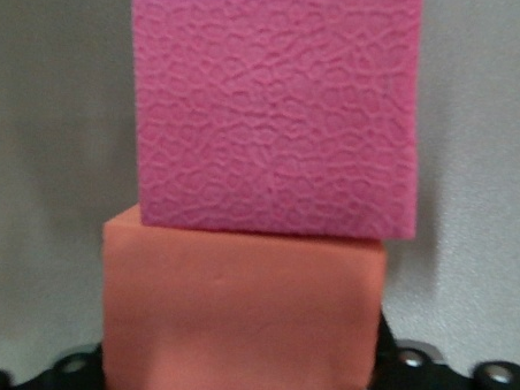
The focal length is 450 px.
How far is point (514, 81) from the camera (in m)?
0.14
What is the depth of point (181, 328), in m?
0.10
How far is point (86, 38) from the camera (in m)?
0.15
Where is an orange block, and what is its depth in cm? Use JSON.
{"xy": [242, 327], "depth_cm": 9.7}
